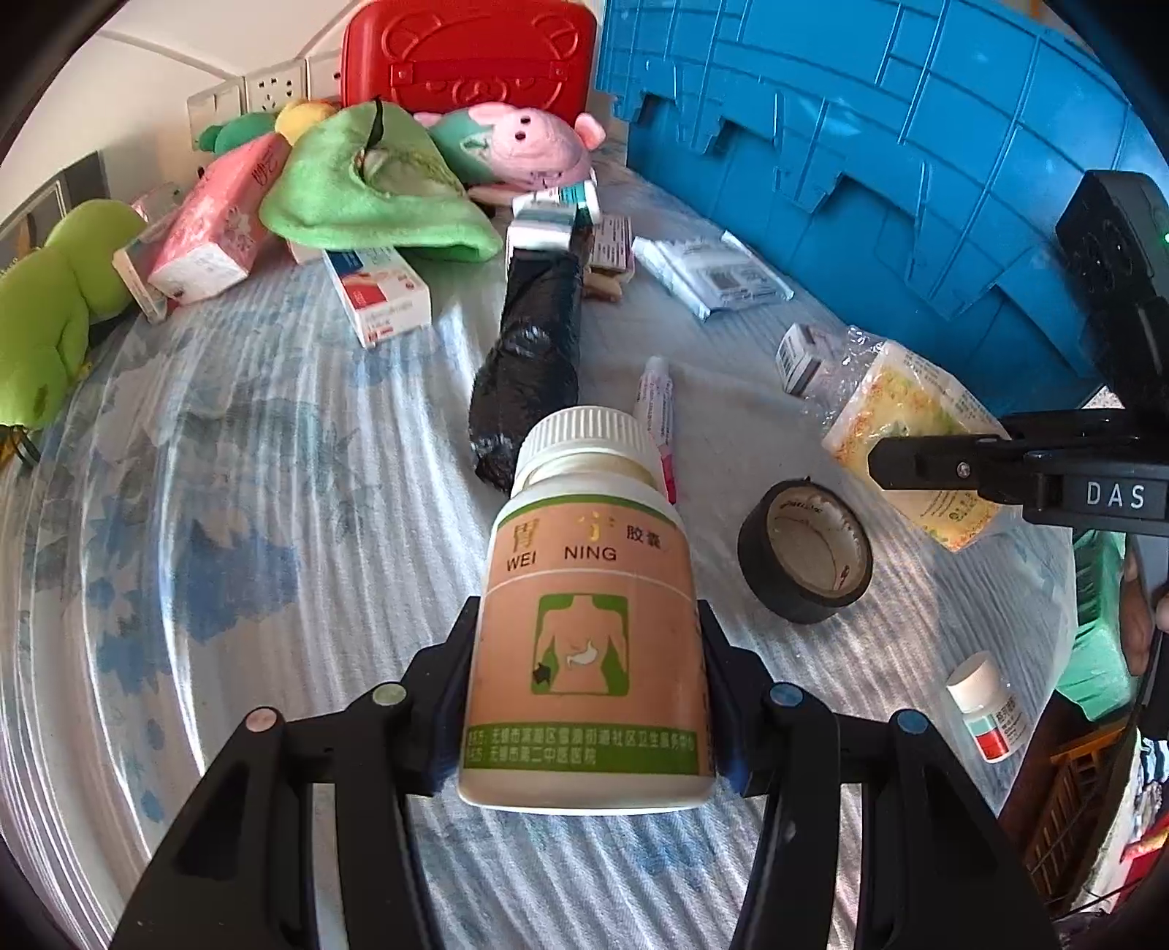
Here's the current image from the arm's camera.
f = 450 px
Ranking the objects by how close they appear to the image's bottom edge, closest first, does the white pill bottle at pixel 586,697 rank above the pink pig plush at pixel 533,150?
Yes

If the gripper traveled in a straight line from the camera to each object, which trip would be shorter, the white pill bottle at pixel 586,697 or the pink pig plush at pixel 533,150?
The white pill bottle

